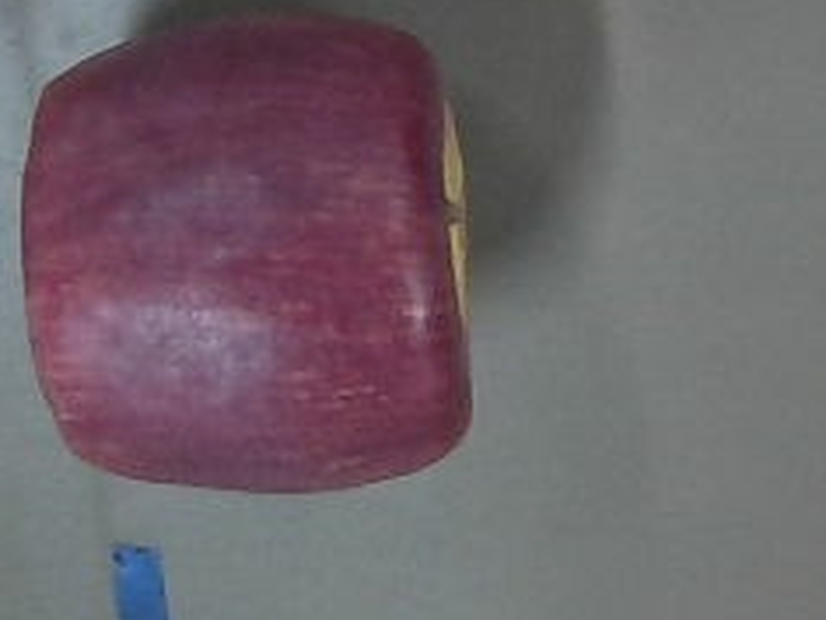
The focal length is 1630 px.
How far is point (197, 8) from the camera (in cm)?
28.5
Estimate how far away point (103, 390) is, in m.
0.233
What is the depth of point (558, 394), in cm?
30.5
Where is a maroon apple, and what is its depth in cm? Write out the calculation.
Position in the image: (243, 204)
Edge pixels: (235, 20), (251, 489)
Apparent span = sqrt((251 - 235)^2 + (489 - 20)^2) = 469 px
Actual span: about 7.1 cm
Depth = focal length * actual span / apparent span = 1630 * 7.1 / 469 = 24.7 cm
